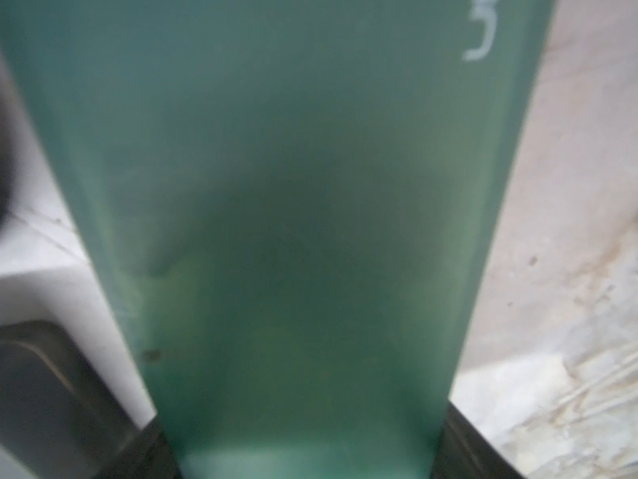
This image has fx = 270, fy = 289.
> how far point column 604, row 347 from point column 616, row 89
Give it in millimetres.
85 mm
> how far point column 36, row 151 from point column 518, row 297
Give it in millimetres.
135 mm
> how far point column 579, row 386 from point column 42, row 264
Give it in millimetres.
188 mm
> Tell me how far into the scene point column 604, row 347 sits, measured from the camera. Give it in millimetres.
100 mm
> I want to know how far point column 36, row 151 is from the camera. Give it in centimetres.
5.9 cm
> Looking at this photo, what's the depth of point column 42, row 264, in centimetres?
7.0 cm
